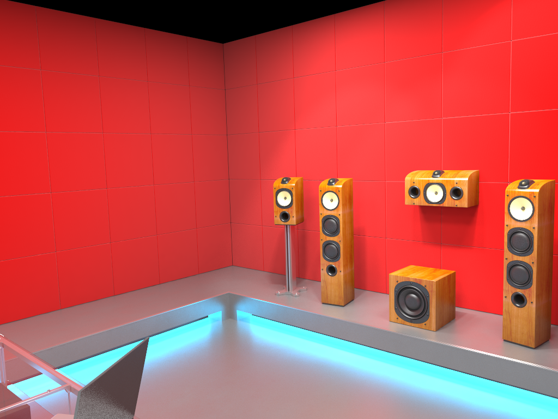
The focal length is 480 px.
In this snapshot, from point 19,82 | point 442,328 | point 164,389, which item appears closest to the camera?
point 164,389

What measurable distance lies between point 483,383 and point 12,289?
3546 mm

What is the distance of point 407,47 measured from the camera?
3.92 metres

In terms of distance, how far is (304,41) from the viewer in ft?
15.1

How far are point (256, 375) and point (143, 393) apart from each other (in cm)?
75

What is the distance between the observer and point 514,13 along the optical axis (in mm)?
3373

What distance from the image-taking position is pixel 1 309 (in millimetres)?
3790

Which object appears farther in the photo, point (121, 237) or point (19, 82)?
point (121, 237)

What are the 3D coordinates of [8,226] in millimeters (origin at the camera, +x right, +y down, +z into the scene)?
(-2125, 131, 3796)

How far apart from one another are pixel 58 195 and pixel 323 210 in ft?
7.31

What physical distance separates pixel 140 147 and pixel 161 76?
2.44ft

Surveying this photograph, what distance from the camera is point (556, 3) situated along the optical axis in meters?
3.20

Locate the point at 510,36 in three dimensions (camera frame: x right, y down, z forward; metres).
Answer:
(1.63, -1.22, 3.41)

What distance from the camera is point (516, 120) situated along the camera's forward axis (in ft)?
11.3

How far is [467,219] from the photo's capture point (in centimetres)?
374

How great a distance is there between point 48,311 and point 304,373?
7.38 ft

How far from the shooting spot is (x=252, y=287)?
4.66 m

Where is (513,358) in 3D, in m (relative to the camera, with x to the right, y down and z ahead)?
(1.40, 0.89, 2.89)

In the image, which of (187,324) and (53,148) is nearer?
(53,148)

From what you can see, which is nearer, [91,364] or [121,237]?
[91,364]

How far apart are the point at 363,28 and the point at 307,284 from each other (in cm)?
239

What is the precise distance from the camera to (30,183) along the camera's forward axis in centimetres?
390

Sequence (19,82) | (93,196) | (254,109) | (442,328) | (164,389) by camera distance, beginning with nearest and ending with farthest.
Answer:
(164,389)
(442,328)
(19,82)
(93,196)
(254,109)
